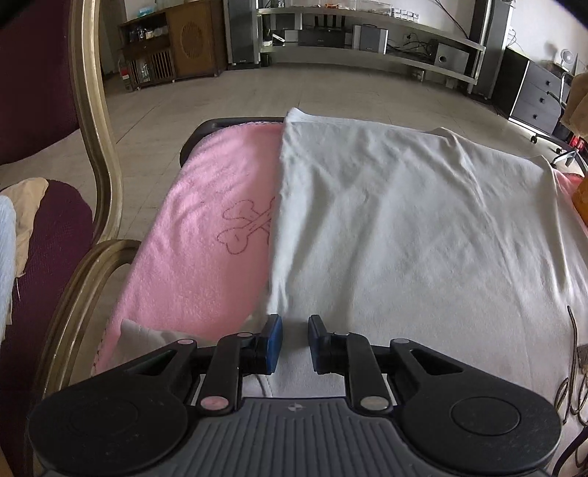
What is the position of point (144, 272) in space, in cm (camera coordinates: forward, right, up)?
(18.6, -11.4, -0.8)

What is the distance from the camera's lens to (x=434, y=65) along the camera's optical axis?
1.395 meters

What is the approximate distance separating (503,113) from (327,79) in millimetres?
1369

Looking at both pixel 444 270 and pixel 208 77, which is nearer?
pixel 444 270

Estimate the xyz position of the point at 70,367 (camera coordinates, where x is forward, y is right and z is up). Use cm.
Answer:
(13.6, -15.9, -7.5)

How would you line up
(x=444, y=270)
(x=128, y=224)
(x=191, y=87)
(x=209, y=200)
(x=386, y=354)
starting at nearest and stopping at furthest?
(x=386, y=354) → (x=444, y=270) → (x=209, y=200) → (x=128, y=224) → (x=191, y=87)

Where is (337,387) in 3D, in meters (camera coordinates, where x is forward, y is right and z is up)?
(0.138, 0.023, -0.069)

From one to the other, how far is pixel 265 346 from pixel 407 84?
2.019 meters

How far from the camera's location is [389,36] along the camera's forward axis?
1.415 m

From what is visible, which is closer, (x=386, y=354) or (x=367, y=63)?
(x=386, y=354)

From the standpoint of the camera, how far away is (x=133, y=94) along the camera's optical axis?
151.0 cm

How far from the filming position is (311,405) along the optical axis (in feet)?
0.198

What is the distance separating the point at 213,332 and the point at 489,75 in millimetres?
2401

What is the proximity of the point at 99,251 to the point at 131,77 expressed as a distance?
220.9cm

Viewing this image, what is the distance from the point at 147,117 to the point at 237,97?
1.677 ft

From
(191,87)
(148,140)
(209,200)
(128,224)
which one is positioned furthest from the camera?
(191,87)

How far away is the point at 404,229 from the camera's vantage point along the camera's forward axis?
21.0 centimetres

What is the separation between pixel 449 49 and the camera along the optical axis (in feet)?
4.188

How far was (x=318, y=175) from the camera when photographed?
24.4 centimetres

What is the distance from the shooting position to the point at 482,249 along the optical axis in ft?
0.655

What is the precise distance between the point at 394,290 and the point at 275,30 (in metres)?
2.049

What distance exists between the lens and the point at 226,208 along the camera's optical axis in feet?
0.732

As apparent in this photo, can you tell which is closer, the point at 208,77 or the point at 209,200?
the point at 209,200
